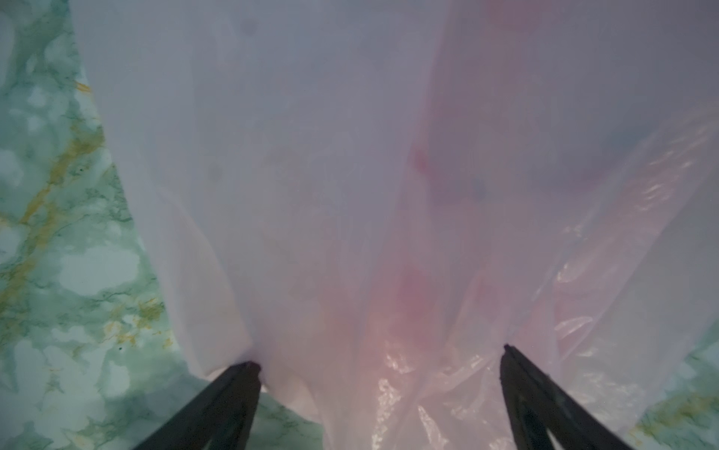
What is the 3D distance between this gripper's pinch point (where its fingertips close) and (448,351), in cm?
10.3

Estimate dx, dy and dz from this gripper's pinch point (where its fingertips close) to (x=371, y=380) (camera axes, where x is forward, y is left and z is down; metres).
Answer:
(0.093, 0.005, 0.062)

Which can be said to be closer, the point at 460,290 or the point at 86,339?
the point at 460,290

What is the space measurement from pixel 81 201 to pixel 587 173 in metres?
0.362

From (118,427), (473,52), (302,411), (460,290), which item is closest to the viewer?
(473,52)

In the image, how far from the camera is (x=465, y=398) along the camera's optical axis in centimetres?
18.0

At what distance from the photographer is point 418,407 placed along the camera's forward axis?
185 mm

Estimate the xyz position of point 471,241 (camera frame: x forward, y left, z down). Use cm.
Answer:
(16.3, -6.0, 1.4)

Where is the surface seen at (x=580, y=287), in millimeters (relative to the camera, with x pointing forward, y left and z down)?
(159, -127, 41)

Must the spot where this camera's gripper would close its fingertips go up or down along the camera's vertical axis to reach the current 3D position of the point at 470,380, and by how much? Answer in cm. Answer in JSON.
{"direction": "down", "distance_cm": 5.6}

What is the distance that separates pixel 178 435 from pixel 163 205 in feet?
0.607

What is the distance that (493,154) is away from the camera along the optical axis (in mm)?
154

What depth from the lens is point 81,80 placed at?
0.181 metres

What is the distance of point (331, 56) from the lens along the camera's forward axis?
15.7 centimetres

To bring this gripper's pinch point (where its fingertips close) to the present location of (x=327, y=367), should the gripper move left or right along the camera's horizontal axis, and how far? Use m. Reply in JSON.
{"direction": "left", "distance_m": 0.039}

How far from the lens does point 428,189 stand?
0.162 metres

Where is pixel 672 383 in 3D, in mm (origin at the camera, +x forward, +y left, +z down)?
(161, -188, 100)

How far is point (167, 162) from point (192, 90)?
53 mm

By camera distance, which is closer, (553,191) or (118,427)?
(553,191)

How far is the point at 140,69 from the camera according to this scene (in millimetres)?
174

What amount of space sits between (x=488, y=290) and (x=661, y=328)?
10.7 cm

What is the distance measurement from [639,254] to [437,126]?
0.465 feet

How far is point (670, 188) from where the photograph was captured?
0.144 metres

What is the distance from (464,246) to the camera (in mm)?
164

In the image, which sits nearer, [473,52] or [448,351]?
[473,52]

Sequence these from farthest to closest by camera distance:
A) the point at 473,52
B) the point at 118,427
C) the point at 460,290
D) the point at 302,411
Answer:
the point at 118,427, the point at 302,411, the point at 460,290, the point at 473,52

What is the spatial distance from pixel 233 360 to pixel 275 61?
0.702ft
